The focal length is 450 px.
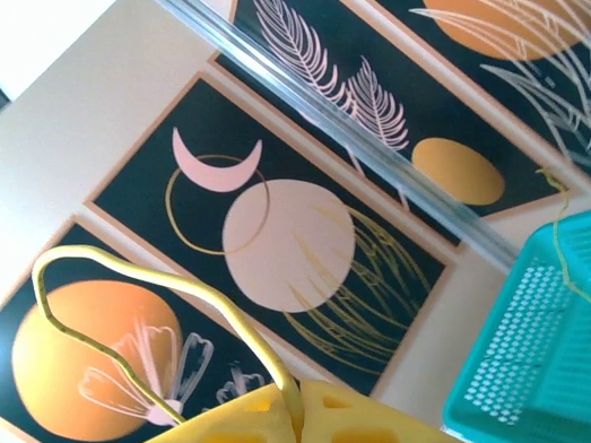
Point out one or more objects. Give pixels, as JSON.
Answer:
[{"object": "yellow cable", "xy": [154, 278]}]

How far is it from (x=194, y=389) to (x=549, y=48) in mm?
709

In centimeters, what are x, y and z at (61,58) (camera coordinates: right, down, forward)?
(-41.3, -28.8, 78.6)

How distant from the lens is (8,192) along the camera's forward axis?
0.722 meters

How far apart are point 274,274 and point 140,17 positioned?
539mm

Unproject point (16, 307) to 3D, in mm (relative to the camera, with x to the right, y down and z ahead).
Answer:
(-448, 138, 696)

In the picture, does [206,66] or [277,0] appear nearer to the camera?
[277,0]

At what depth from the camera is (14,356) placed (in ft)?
2.239

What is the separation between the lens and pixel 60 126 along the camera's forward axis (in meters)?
0.765

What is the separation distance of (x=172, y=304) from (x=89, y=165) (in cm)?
27.9

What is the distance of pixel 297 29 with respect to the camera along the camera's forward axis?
29.77 inches

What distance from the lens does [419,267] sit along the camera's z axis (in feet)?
2.926

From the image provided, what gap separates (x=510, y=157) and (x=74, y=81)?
748 millimetres

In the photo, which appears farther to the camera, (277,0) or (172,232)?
(172,232)

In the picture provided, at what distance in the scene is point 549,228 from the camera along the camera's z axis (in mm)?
690

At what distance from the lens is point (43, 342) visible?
69.7 centimetres

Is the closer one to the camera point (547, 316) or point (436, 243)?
point (547, 316)

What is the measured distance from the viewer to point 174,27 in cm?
85.2
